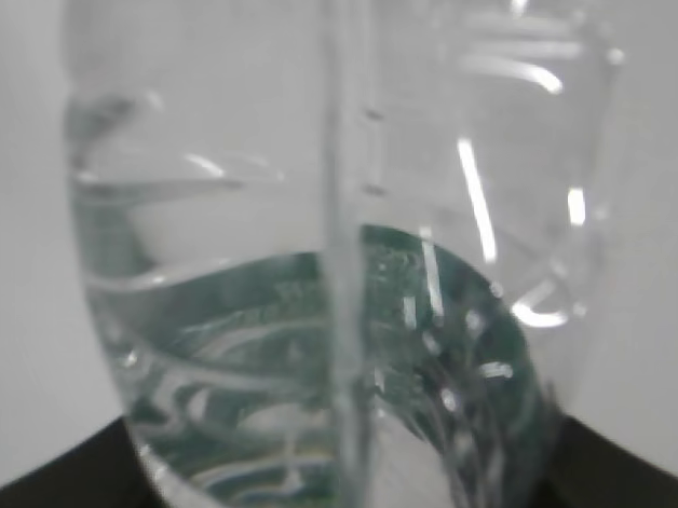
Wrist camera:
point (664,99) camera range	0.285 meters
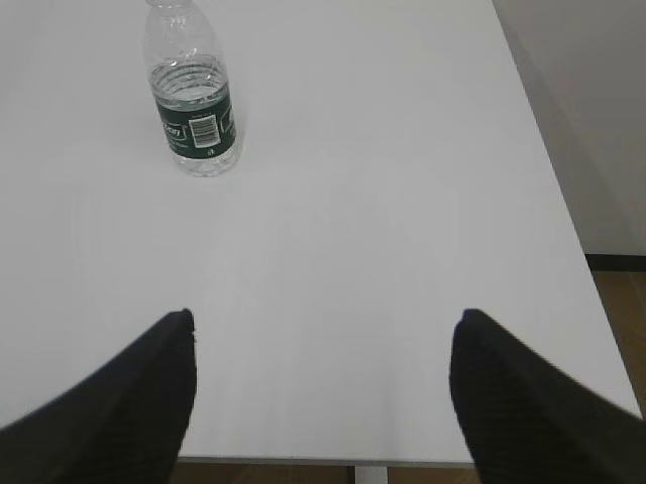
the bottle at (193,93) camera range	0.377 meters
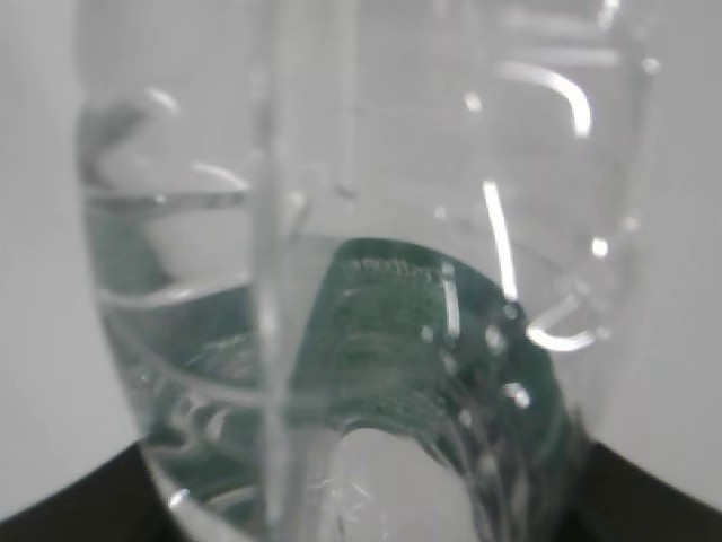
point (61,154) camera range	0.306 meters
